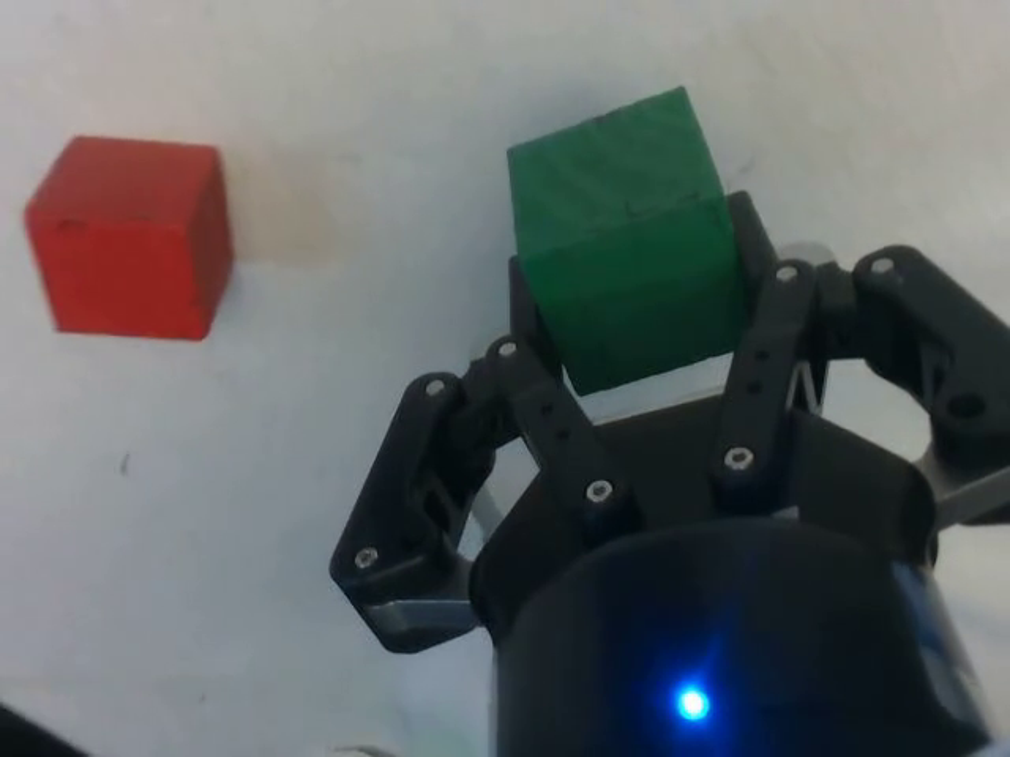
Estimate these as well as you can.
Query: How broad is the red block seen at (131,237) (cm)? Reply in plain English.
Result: To fit around the red block seen at (131,237), the fingers should spread 7.0 cm.
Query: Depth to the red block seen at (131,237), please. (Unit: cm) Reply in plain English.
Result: The camera sees the red block seen at (131,237) at a depth of 29.7 cm.
